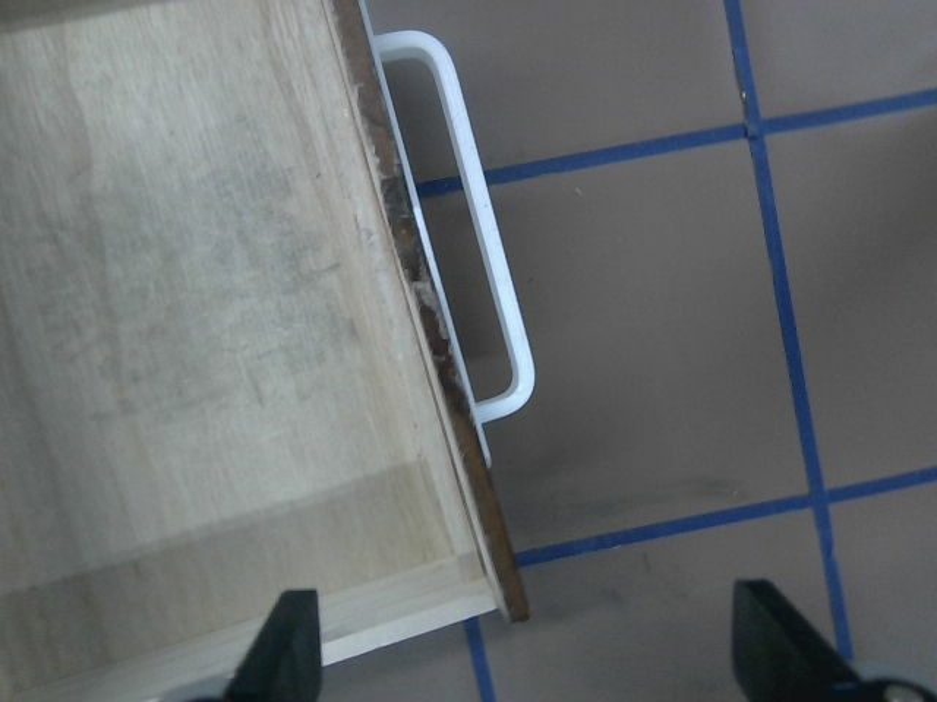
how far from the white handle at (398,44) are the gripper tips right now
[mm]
225mm.
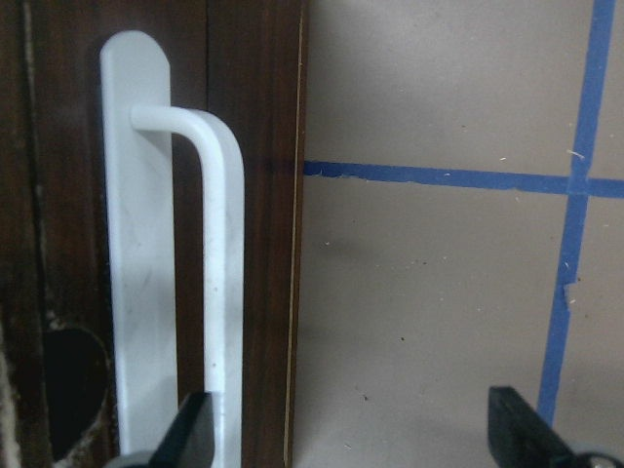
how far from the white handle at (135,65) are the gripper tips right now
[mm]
129mm.
